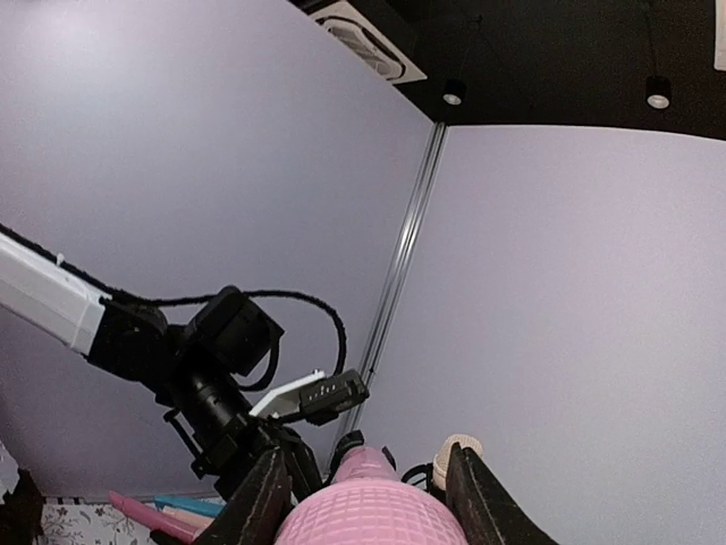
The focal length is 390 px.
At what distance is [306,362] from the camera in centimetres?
81.8

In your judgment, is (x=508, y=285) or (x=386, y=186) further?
(x=386, y=186)

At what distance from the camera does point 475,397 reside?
0.760 m

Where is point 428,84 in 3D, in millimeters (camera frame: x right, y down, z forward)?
(557, -1613, 3077)

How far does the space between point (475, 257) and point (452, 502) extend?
800 millimetres

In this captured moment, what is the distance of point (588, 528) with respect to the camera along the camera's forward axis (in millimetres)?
527

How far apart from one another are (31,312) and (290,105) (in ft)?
1.862

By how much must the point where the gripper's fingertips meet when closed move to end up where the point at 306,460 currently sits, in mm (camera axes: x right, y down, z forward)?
(-48, 103, 195)

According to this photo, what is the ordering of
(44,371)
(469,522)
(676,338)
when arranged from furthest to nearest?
(676,338) → (44,371) → (469,522)

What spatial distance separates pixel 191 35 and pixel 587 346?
88.4 centimetres

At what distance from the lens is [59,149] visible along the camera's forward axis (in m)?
0.408

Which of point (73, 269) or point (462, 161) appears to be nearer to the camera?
point (73, 269)

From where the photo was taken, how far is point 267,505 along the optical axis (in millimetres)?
71

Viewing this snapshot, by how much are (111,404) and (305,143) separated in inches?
23.19

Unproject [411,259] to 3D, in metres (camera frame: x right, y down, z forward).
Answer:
(0.117, -0.026, 0.959)

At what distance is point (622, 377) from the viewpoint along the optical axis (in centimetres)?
57.9

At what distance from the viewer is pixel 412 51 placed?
2.603 meters

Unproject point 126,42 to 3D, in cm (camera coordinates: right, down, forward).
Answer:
(-35.6, -34.0, 43.3)

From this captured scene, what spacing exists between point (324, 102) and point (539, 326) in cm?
61.6

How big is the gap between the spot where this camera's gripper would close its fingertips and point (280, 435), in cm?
21.3

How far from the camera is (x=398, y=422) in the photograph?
861 mm

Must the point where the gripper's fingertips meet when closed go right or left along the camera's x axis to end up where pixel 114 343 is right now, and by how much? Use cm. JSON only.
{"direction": "left", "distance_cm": 20.4}

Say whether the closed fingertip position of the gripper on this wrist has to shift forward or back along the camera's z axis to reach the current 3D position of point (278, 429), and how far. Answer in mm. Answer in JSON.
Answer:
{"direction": "forward", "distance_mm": 195}

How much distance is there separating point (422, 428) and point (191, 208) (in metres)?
0.662

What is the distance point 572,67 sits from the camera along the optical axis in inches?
102.23

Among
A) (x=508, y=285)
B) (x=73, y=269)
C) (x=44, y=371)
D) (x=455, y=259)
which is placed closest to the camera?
(x=73, y=269)
